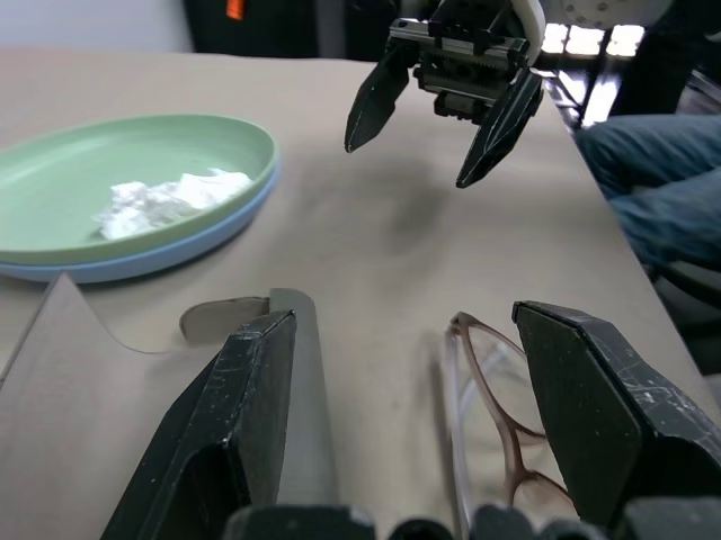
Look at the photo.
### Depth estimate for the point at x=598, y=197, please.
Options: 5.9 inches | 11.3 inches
11.3 inches

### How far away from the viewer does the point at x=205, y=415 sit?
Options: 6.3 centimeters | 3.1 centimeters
6.3 centimeters

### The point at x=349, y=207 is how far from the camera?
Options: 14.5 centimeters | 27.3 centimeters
27.3 centimeters

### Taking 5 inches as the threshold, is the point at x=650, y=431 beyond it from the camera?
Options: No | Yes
No

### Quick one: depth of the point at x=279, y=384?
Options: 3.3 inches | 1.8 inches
3.3 inches

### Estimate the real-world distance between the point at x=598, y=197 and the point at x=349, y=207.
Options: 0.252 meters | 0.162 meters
0.162 meters

